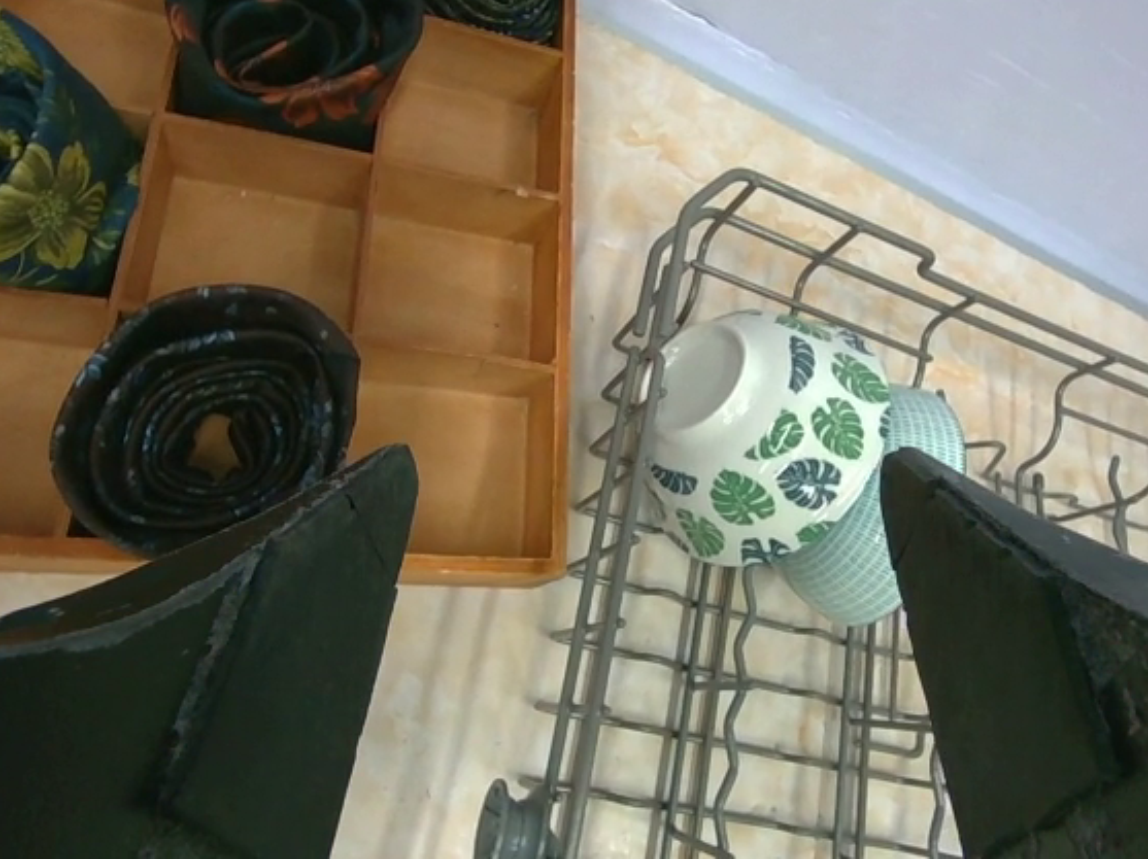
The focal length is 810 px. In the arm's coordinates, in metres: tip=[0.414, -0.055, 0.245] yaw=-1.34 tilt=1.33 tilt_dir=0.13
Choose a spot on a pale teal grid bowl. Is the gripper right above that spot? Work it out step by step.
Pale teal grid bowl: at (841, 571)
Spot straight below the gripper: (446, 620)
Error right in the image ~ 0.142 m
Error up in the image ~ 0.017 m
Image right, in the arm's axes = (cos(yaw), sin(yaw)) = (cos(-1.34), sin(-1.34)) = (0.229, -0.973)
Image up, in the arm's axes = (-sin(yaw), cos(yaw)) = (0.973, 0.229)
Move = error right * image right + error up * image up = 0.142 * (0.229, -0.973) + 0.017 * (0.973, 0.229) = (0.049, -0.134) m
Target = tip + move = (0.414, -0.055) + (0.049, -0.134) = (0.463, -0.189) m
Length of the move = sqrt(0.049**2 + (-0.134)**2) = 0.143 m
Lined up (within 0.02 m)? 0.143 >= 0.02, so no
